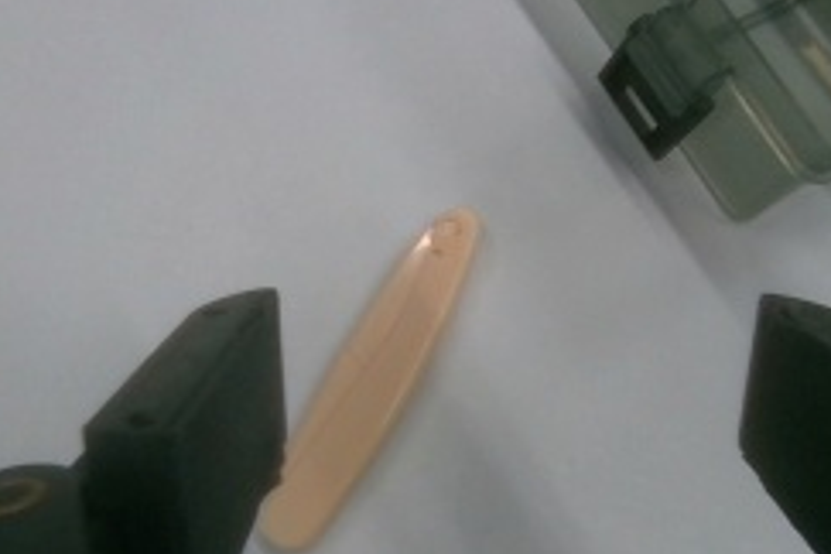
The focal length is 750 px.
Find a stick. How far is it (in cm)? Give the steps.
Pixel: (374, 374)
Edges: (277, 548), (465, 210)
Size in pixels = √((465 - 277)² + (548 - 210)²) = 387 px
Real size ≈ 8.5 cm
Distance from the camera = focal length · real size / size in pixels = 750 · 8.5 / 387 = 16.5 cm
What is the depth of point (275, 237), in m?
0.17
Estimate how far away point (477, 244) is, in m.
0.18
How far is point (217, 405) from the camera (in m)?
0.07
